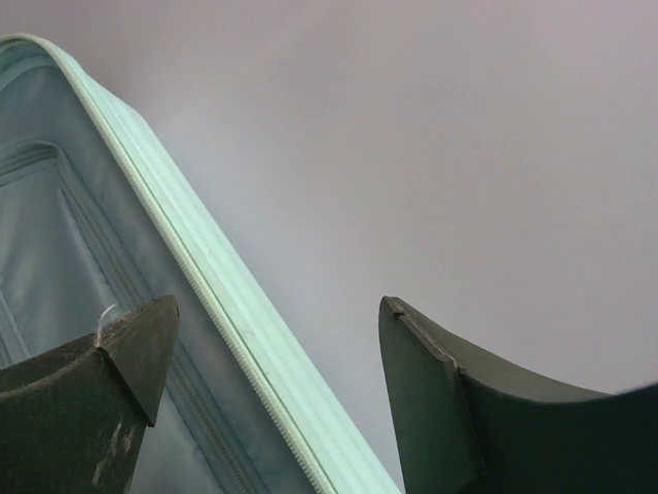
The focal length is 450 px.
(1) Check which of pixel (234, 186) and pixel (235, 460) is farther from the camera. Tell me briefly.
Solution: My answer is pixel (234, 186).
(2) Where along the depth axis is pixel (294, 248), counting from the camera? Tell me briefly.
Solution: Around 30.2 cm.
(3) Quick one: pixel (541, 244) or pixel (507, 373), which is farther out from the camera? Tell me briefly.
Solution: Farther: pixel (541, 244)
